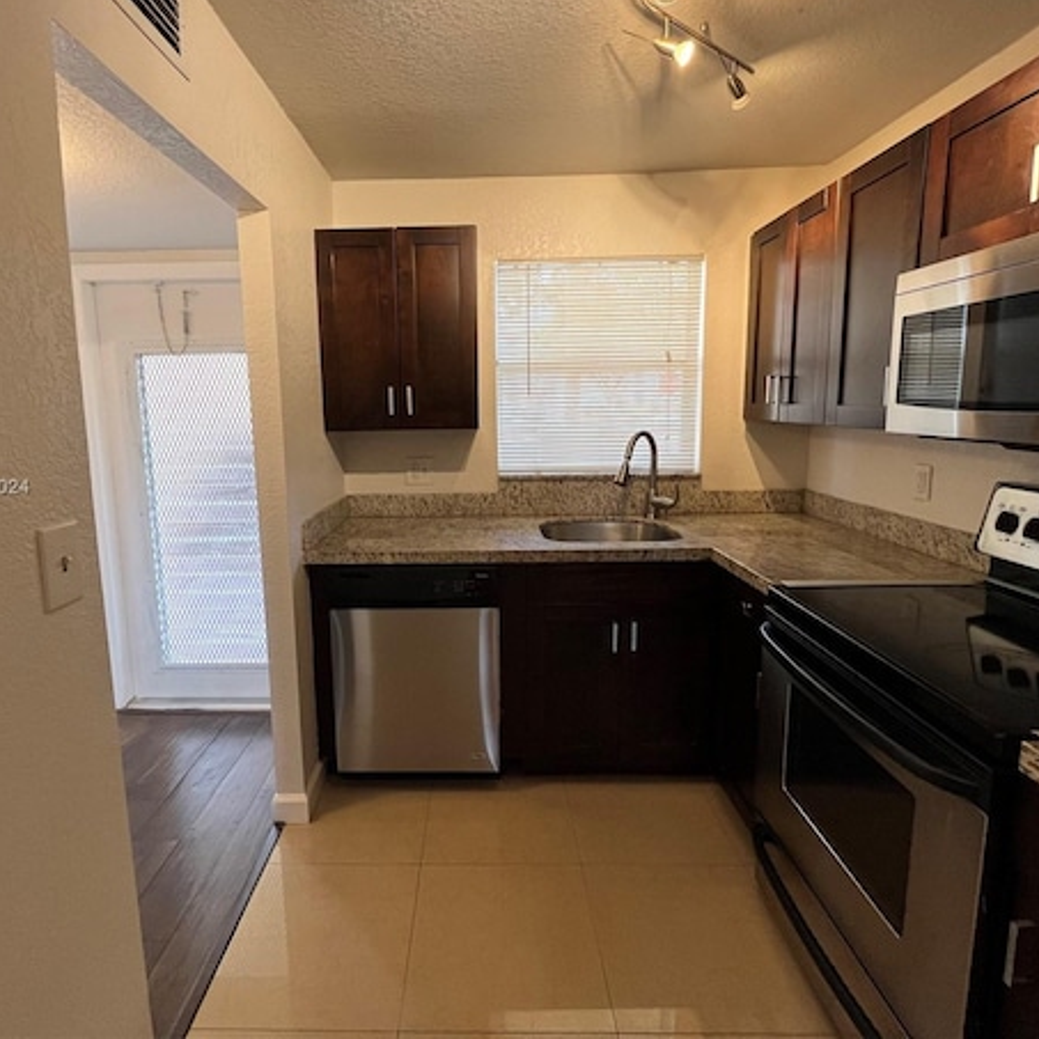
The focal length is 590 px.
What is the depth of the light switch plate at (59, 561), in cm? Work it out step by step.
Edges: (54, 524), (63, 609)
Actual span ≈ 13.0 cm
Apparent span = √((63 - 54)² + (609 - 524)²) = 85 px
Distance = focal length × actual span / apparent span = 590 × 13.0 / 85 = 90.2 cm
